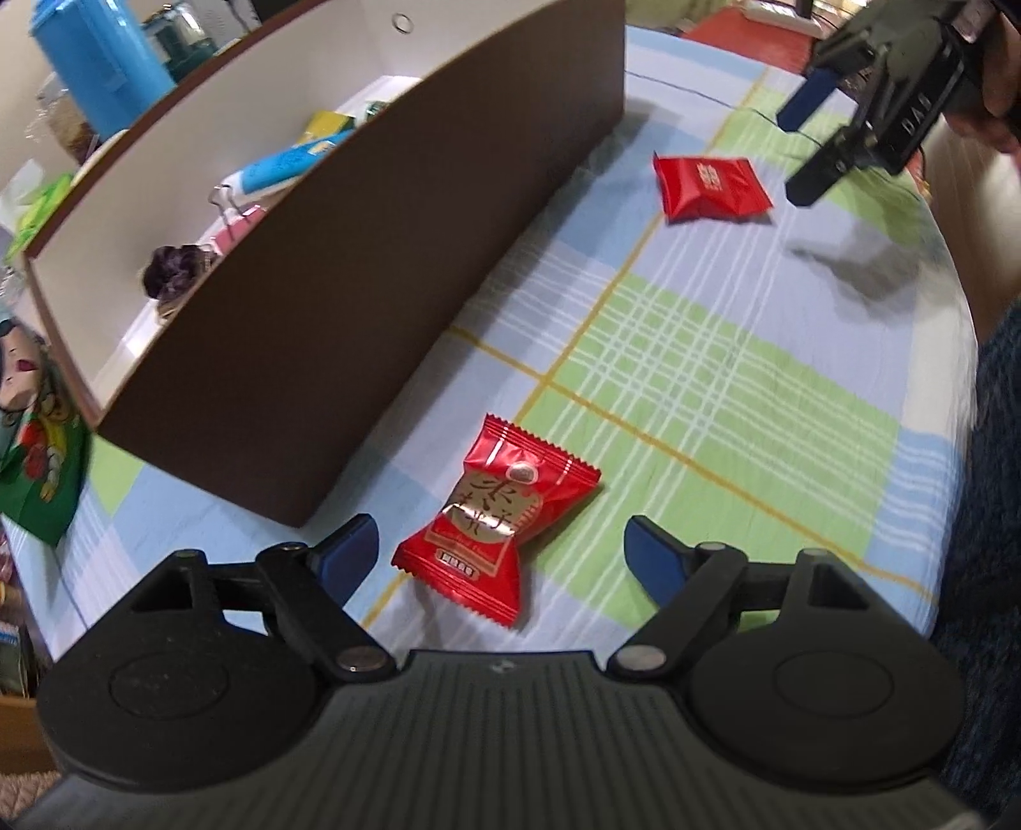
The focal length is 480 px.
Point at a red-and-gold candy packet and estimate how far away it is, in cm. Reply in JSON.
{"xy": [519, 482], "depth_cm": 18.0}
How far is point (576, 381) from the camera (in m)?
0.210
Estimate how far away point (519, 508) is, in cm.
16.7
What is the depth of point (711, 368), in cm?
20.4
